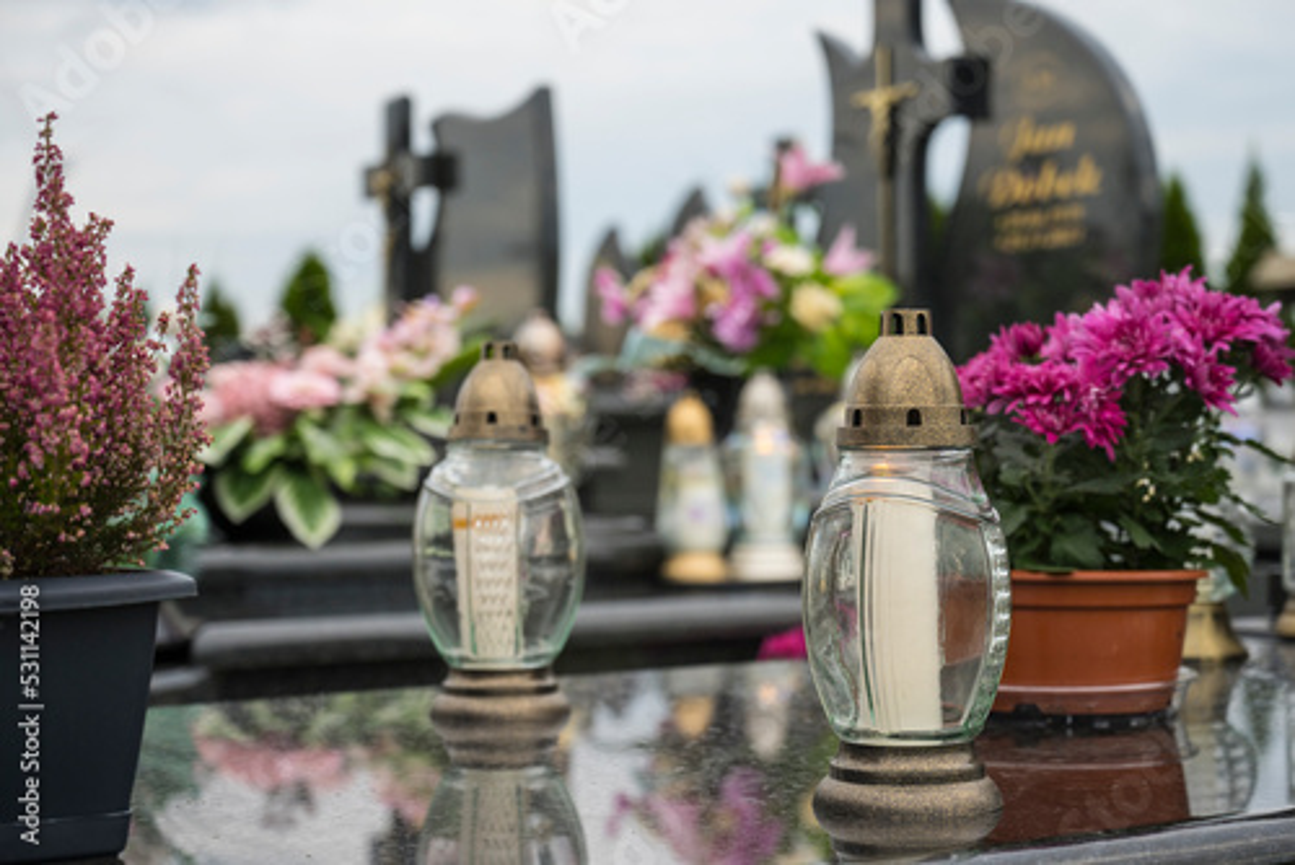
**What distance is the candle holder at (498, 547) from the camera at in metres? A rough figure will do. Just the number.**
1.7

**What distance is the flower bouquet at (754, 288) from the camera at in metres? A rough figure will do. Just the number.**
3.5

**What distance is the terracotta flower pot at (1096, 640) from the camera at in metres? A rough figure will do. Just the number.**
1.7

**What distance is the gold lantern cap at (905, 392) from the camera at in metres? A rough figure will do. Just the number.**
1.4

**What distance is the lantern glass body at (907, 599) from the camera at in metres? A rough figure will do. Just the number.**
1.4

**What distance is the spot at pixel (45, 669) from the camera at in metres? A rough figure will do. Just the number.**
1.3

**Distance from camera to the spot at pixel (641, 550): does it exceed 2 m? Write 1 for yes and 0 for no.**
1

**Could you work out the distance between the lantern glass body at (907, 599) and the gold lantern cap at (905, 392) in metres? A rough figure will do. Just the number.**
0.1

